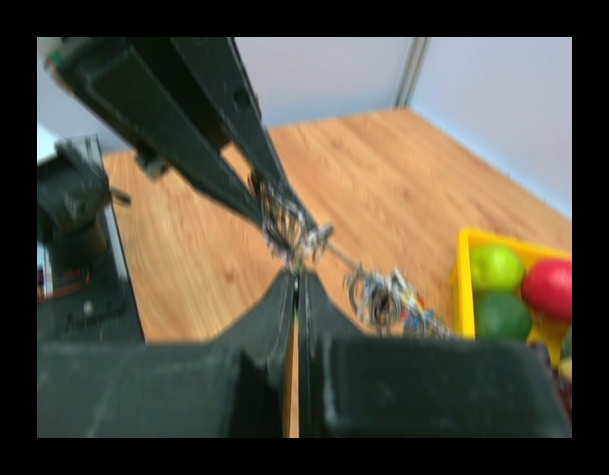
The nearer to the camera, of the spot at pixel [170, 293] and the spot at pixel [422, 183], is the spot at pixel [170, 293].
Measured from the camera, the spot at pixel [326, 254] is 51.3 centimetres away.
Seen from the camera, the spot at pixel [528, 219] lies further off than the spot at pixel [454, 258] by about 9.1 centimetres.
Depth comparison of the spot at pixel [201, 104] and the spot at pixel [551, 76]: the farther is the spot at pixel [551, 76].
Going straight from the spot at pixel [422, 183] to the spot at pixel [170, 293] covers 47.9 centimetres.
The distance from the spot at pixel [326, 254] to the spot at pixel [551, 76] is 51.7 centimetres.
